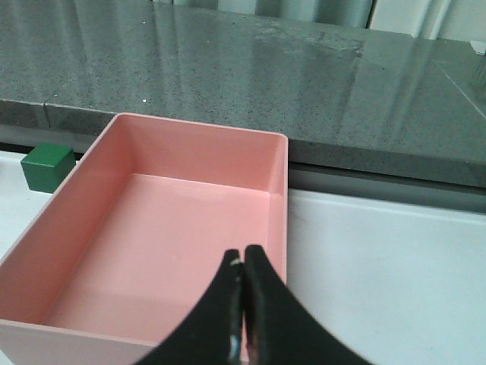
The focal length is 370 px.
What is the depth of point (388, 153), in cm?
52.9
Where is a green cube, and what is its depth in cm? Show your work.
Pixel: (49, 163)
Edge pixels: (28, 185), (66, 147)
Size in the image = sqrt((66 - 28)^2 + (185 - 147)^2) = 54 px
Physical size: about 7.2 cm
Depth = focal length * physical size / size in the image = 370 * 7.2 / 54 = 49.3 cm
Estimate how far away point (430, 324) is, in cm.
41.9
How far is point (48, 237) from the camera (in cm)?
36.8
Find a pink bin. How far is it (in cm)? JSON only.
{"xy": [117, 258], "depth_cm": 44.0}
